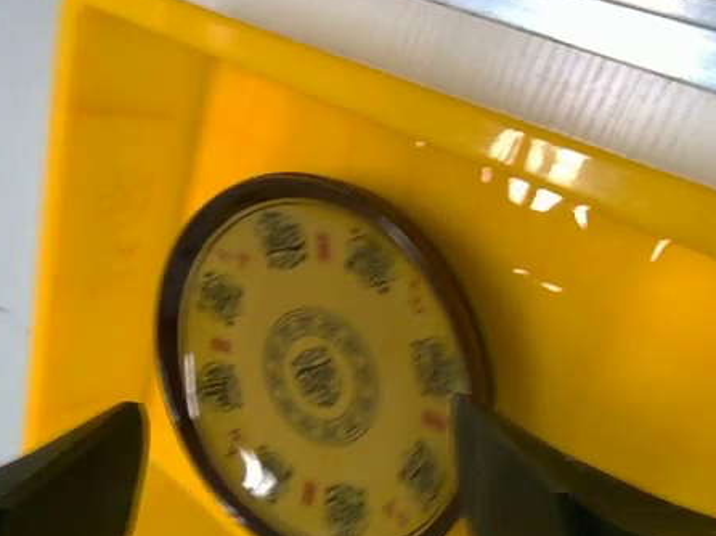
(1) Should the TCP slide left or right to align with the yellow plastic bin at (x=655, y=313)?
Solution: Right.
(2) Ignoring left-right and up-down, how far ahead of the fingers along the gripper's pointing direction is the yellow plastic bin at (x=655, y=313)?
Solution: Approx. 0.04m.
